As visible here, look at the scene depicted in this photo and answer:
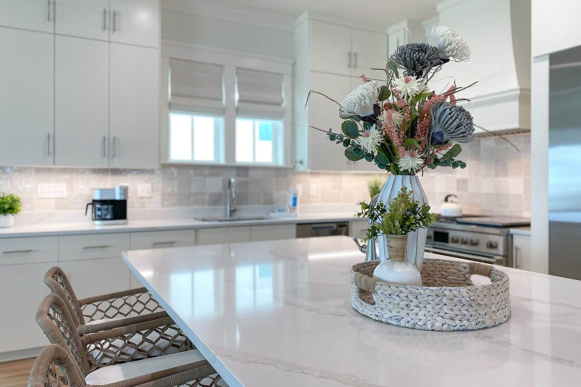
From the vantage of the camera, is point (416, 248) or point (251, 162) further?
point (251, 162)

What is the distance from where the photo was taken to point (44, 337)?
114 inches

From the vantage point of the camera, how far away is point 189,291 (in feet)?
4.34

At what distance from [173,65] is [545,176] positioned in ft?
10.2

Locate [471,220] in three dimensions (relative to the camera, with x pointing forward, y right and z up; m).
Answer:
(3.31, 1.42, -0.22)

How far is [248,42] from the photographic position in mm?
4203

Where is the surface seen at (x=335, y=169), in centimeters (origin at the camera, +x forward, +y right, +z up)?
(436, 47, 25)

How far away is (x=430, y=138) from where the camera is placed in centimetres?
110

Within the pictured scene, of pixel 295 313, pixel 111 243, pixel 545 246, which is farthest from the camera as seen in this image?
pixel 111 243

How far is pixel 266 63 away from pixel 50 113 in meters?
2.05

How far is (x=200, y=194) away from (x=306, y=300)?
297 centimetres

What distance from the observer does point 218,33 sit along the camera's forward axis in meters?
4.06

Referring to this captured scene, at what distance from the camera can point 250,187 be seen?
13.9 ft

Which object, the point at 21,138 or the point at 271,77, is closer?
the point at 21,138

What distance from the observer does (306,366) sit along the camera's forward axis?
0.79 metres

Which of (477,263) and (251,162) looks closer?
(477,263)

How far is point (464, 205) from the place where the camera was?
161 inches

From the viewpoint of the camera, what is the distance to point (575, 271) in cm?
238

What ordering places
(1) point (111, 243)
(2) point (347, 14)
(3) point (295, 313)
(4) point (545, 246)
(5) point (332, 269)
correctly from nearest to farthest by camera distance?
1. (3) point (295, 313)
2. (5) point (332, 269)
3. (4) point (545, 246)
4. (1) point (111, 243)
5. (2) point (347, 14)

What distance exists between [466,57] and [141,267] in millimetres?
1376

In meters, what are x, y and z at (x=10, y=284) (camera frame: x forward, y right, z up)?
(2.82, -1.87, -0.61)

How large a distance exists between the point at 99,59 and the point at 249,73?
56.6 inches

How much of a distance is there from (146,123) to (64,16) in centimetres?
95
